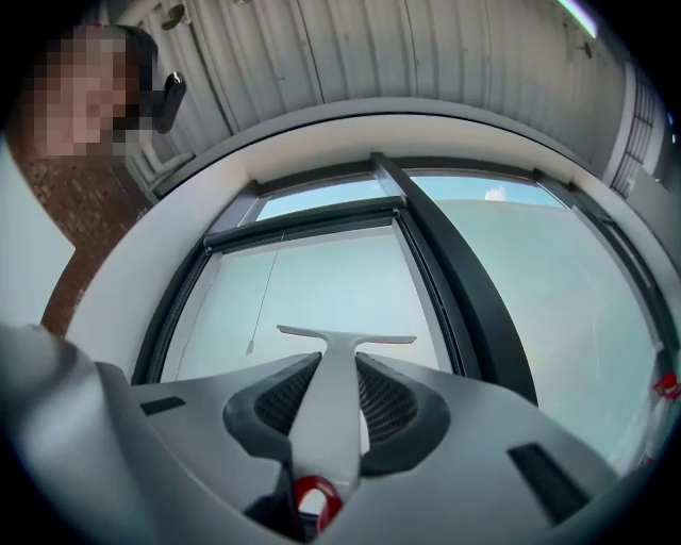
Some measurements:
Q: What's the additional depth of the surface at 311,167 compared with the surface at 434,354? Answer in meters. A rough figure will do. Use a full sentence.
A: Depth-wise, the surface at 311,167 exceeds the surface at 434,354 by 0.71 meters.
Q: How far away does the surface at 285,166 sit from the point where this was shot? Answer in meters. A rough figure will do. Use a full sentence.
A: The distance between the lens and the surface at 285,166 is 0.98 meters.
Q: depth of the surface at 417,285
Answer in meters. A rough figure will do. Use a full sentence.
A: The picture puts the surface at 417,285 at a depth of 0.39 meters.
Q: Which has the larger depth value, the surface at 353,161 or the surface at 457,249? Use a full sentence.
A: Between the surface at 353,161 and the surface at 457,249, the object deeper in the scene is the surface at 353,161.
Q: The surface at 292,230 — depth? Answer in meters. A rough figure will do. Use a full sentence.
A: From the look of it, the surface at 292,230 is 0.52 meters from the camera.
Q: Please compute the straight-line distance between the surface at 285,166 and the surface at 457,249. Answer in meters. A rough figure will do. Use a full sentence.
A: distance from the surface at 285,166 to the surface at 457,249 is roughly 1.18 meters
Q: Give an estimate of the distance between the surface at 311,167 and the surface at 434,354. Answer in meters. A rough figure will do. Use a full sentence.
A: The distance separating the surface at 311,167 and the surface at 434,354 is roughly 1.24 meters.
Q: How far apart, point to point, are the surface at 417,285 and the surface at 292,230? Answer in meters. A rough figure will do. Use a full sentence.
A: The 3D distance between the surface at 417,285 and the surface at 292,230 comes to 0.43 meters.
